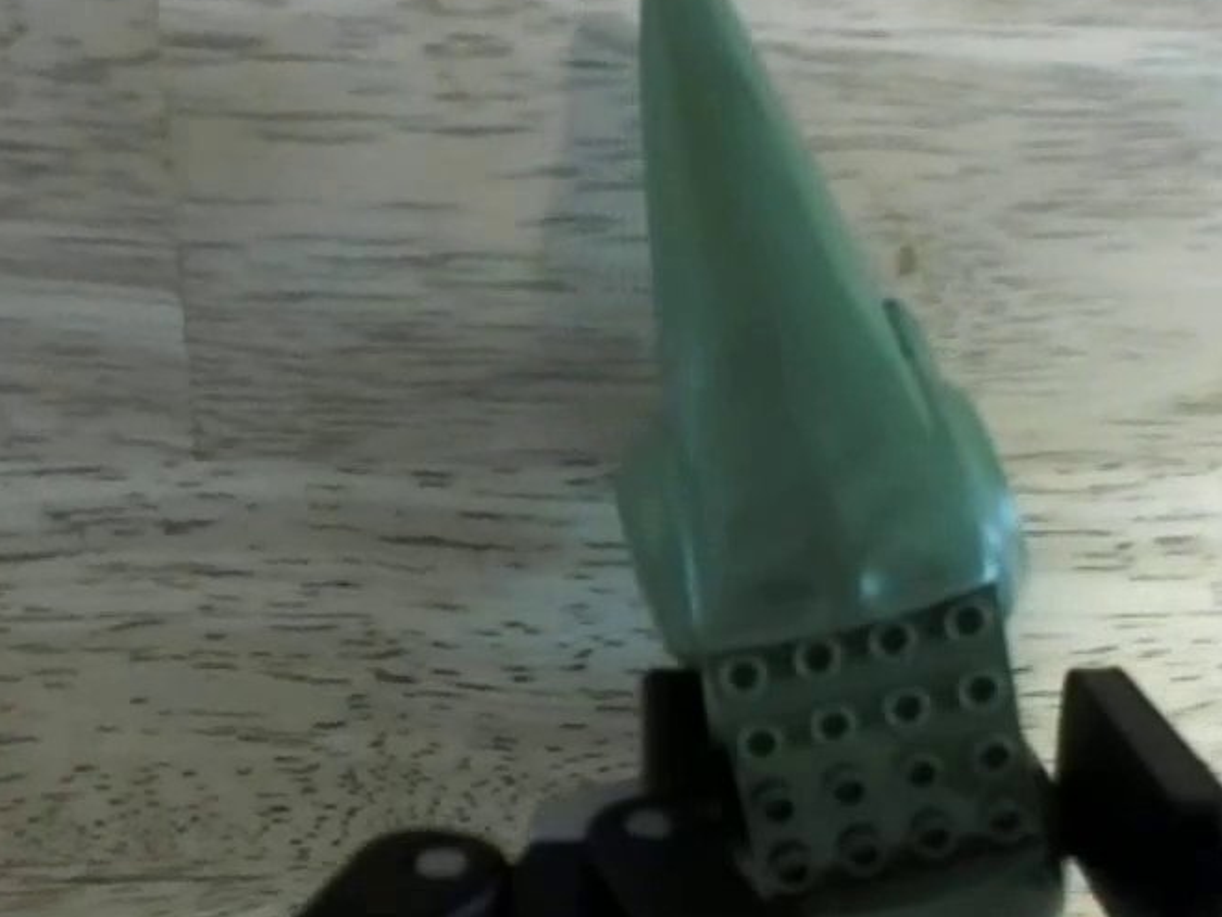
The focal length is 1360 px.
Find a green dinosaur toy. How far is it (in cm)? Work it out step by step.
Pixel: (819, 512)
Endpoints: (639, 575), (994, 452)
Size in pixels = sqrt((994 - 639)**2 + (575 - 452)**2) = 376 px
Real size ~ 4.0 cm
Depth = focal length * real size / size in pixels = 1360 * 4.0 / 376 = 14.5 cm
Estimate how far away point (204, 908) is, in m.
0.215
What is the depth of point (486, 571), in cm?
20.0
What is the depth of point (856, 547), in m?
0.137
